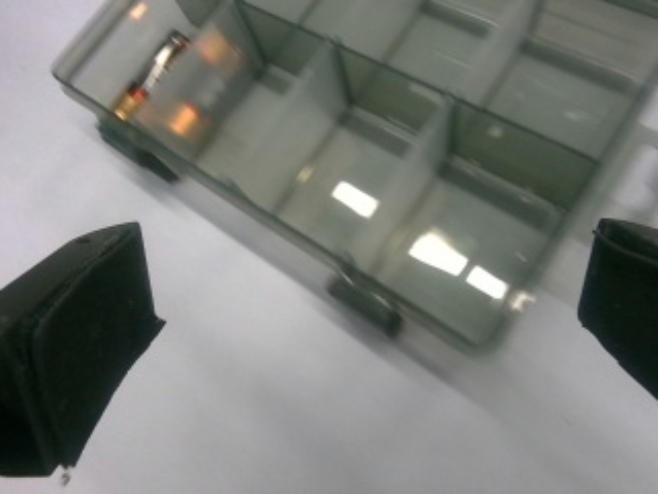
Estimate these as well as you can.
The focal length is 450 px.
Which one is deeper in the image, pixel (68, 297) or pixel (523, 241)?
pixel (523, 241)
How far are pixel (134, 447) and pixel (68, 297) from each other, in centimetres?
13.6
Roughly how far is pixel (85, 52) from pixel (293, 36) in the actual scene, in centimetres?
8.7
Quick sanity check: pixel (85, 52) more than 8.9 cm out from the camera?
Yes
